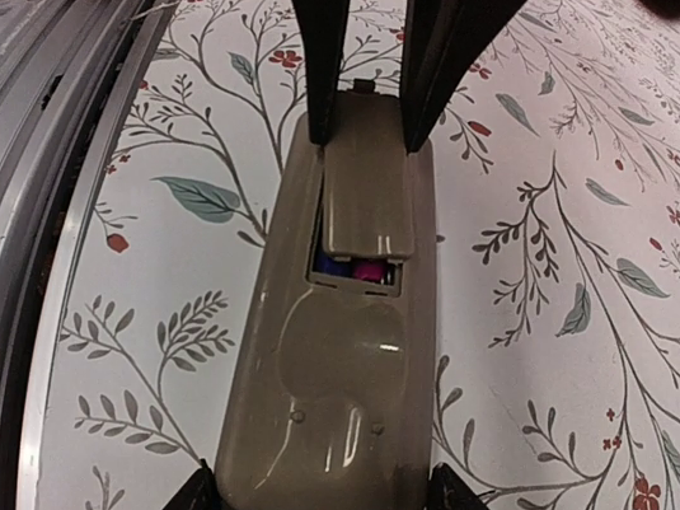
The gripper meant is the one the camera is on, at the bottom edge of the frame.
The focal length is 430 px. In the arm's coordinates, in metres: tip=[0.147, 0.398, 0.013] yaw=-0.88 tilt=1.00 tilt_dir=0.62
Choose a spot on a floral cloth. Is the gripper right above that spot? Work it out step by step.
Floral cloth: pixel (577, 162)
Where the gripper would land: (321, 485)
Error right in the image ~ 0.127 m
Error up in the image ~ 0.129 m
Image right, in the arm's axes = (cos(yaw), sin(yaw)) = (cos(-0.88), sin(-0.88)) = (0.637, -0.771)
Image up, in the arm's axes = (-sin(yaw), cos(yaw)) = (0.771, 0.637)
Move = error right * image right + error up * image up = 0.127 * (0.637, -0.771) + 0.129 * (0.771, 0.637) = (0.180, -0.016) m
New position = tip + move = (0.147, 0.398) + (0.180, -0.016) = (0.327, 0.382) m
Distance to move = sqrt(0.180**2 + (-0.016)**2) = 0.181 m
Lined up (within 0.02 m)? 0.181 >= 0.02, so no
